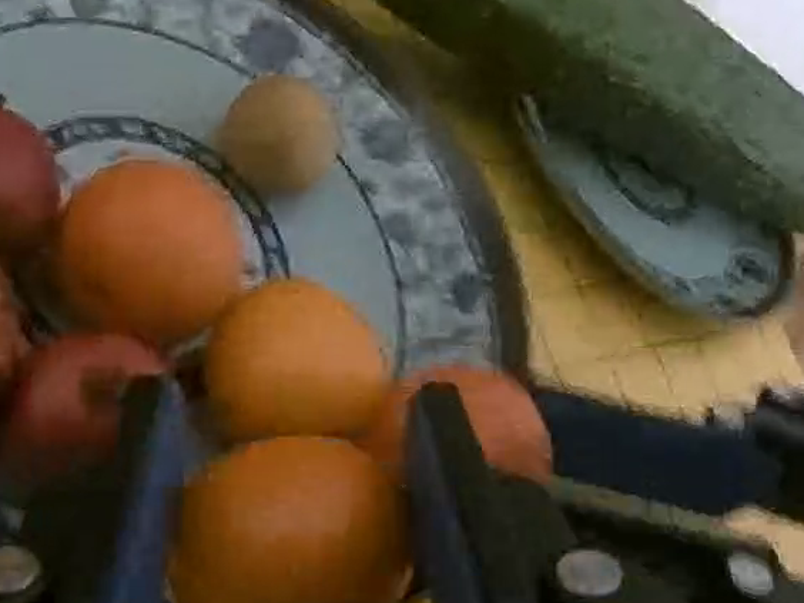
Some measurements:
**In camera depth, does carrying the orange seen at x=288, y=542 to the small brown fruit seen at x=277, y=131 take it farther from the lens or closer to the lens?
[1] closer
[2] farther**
2

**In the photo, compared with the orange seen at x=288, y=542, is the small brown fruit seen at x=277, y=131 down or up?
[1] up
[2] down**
1

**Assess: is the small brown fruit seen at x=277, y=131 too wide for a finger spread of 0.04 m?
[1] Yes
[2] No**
2

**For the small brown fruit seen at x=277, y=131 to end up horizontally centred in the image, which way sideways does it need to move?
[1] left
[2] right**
2

